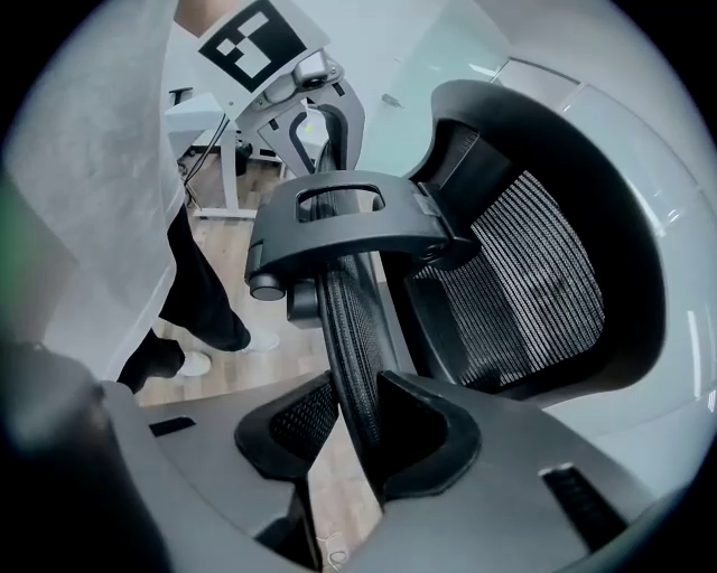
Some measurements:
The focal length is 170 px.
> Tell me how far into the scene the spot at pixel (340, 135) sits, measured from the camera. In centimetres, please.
about 14.7 cm
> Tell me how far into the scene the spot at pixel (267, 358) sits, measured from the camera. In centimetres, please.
about 72.2 cm
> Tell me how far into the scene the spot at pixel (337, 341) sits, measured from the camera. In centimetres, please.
about 9.2 cm
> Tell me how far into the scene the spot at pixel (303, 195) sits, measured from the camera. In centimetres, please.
about 10.8 cm
